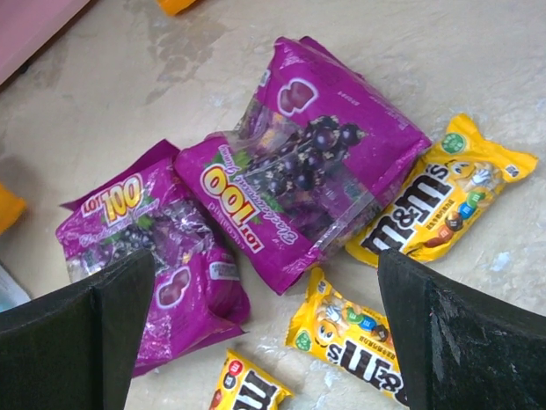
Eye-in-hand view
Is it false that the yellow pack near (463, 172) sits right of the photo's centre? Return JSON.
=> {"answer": "no"}
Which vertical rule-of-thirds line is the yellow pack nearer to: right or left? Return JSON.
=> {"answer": "right"}
